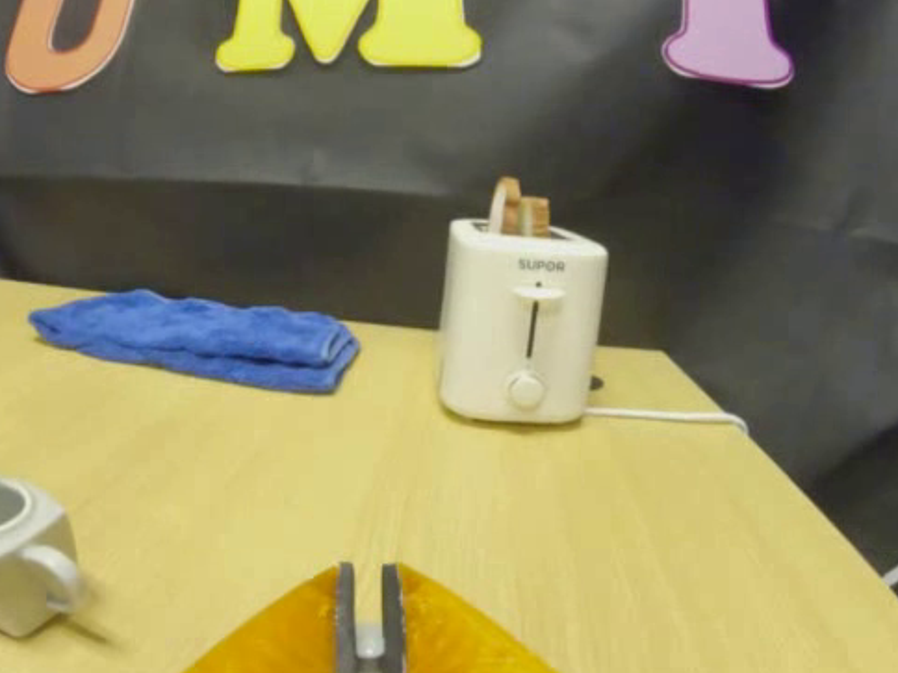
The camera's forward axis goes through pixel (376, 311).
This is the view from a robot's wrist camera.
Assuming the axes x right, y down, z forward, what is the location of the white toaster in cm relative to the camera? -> (11.2, -2.7, 43.3)
